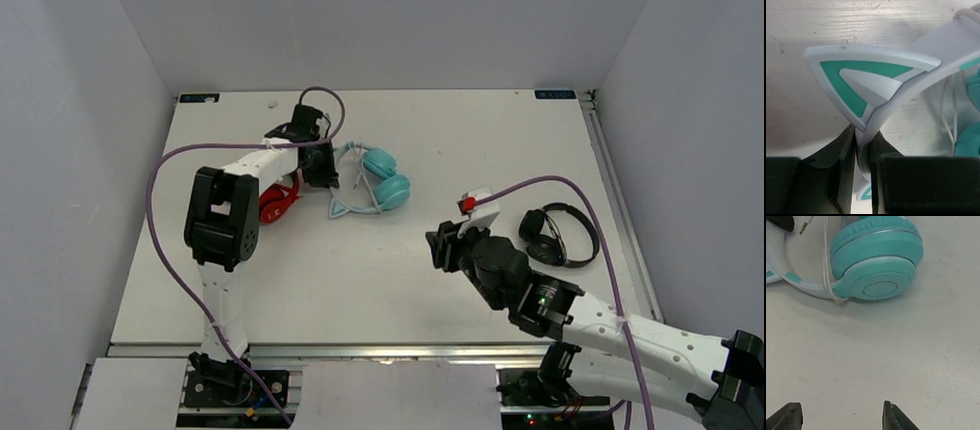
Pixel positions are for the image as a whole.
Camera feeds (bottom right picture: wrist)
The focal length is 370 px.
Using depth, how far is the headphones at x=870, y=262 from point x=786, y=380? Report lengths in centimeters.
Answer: 13.7 cm
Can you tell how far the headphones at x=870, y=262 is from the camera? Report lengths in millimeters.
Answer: 334 mm
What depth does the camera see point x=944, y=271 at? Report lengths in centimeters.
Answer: 40.4 cm
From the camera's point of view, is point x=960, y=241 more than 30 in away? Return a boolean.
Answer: False
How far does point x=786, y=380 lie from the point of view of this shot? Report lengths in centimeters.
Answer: 35.6 cm
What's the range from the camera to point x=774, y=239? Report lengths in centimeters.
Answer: 41.6 cm
